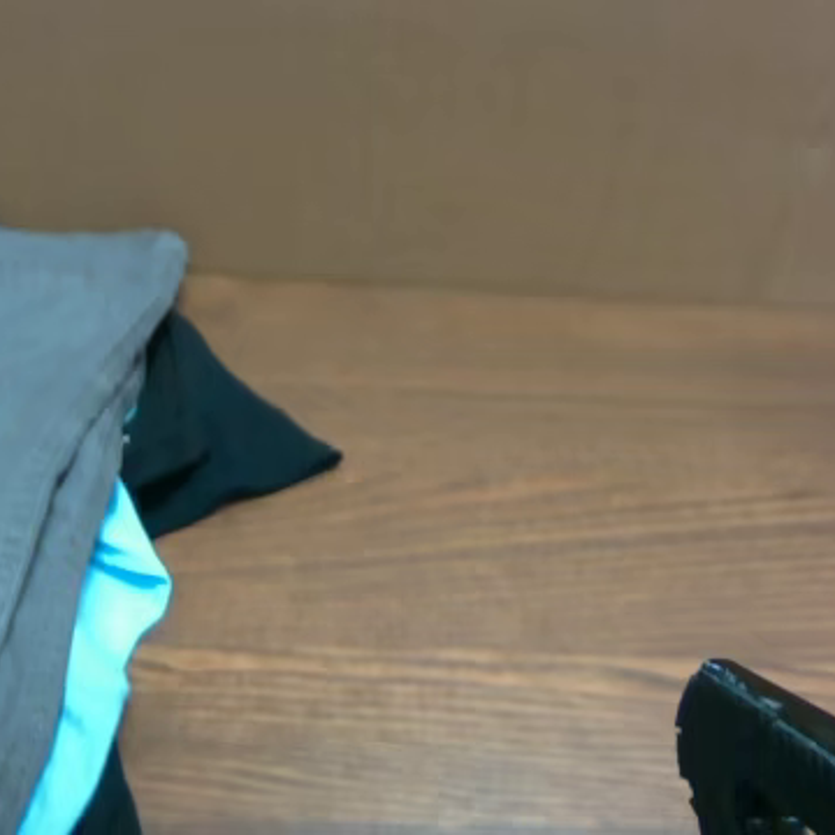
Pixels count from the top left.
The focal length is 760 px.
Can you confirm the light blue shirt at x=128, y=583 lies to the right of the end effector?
no

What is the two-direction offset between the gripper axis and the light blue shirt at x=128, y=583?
left 8.5cm, then down 13.1cm

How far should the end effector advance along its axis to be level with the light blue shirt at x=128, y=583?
about 18.6cm

